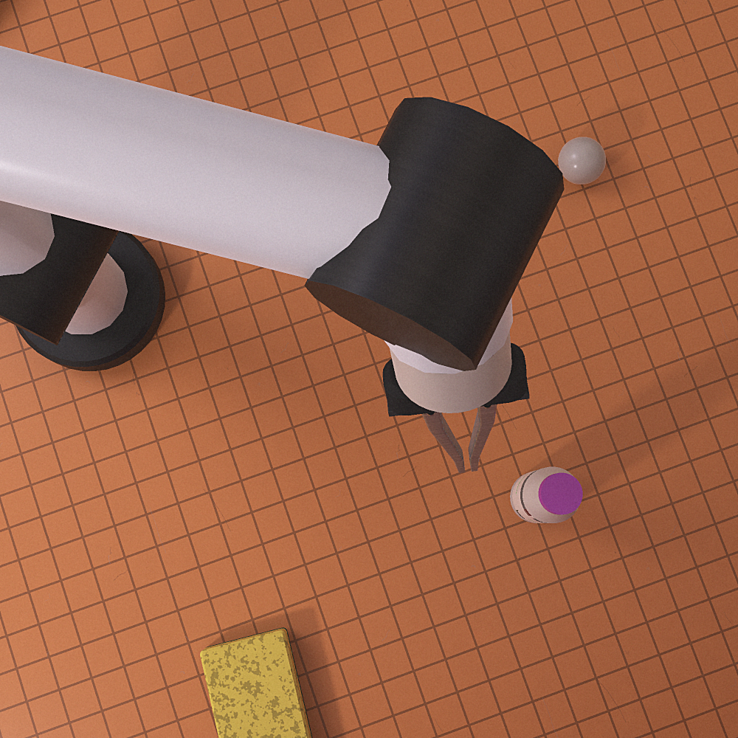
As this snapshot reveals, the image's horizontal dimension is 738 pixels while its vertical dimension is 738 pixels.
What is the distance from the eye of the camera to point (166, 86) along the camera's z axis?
0.987 meters

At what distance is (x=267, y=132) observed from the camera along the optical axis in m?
0.532

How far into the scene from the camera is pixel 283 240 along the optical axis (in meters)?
0.533

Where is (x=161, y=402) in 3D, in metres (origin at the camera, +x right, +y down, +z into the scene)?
(-0.173, 0.028, 0.950)

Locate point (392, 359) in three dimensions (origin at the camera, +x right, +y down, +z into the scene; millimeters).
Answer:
(13, -6, 636)

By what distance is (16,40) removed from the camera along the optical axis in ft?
3.253

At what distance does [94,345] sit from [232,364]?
115 millimetres

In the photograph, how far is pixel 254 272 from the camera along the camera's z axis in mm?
965

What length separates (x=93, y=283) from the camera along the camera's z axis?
823 mm

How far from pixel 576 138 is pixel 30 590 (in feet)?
1.923

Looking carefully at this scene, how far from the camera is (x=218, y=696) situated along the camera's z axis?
0.891 metres

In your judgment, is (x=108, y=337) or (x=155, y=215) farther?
(x=108, y=337)

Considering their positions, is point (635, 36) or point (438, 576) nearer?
point (438, 576)

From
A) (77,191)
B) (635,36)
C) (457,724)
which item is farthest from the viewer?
(635,36)

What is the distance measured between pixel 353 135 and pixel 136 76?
0.196 meters

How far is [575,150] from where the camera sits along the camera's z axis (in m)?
0.941

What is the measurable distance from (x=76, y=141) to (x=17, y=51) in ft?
0.200
